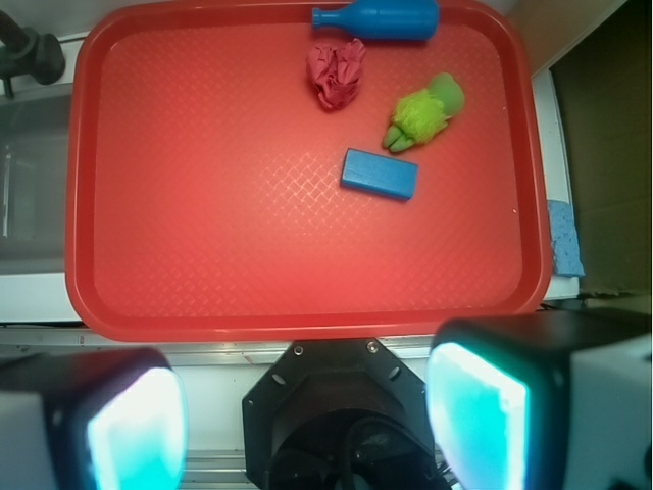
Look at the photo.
[request] What's the camera depth reading for the blue bottle-shaped toy @ (381, 19)? Use inches. Just the number.
[reply] 11.0
[request] Estimate the distance from the camera to the surface at (431, 217). Use inches. Just the number.
[reply] 11.5
[request] What is the distance between the camera and the red tray @ (204, 266)? Use inches. Just the number.
[reply] 11.2
[request] How far does the blue block @ (379, 174) lie from the point of view of this shot? Use inches. Just the number.
[reply] 10.9
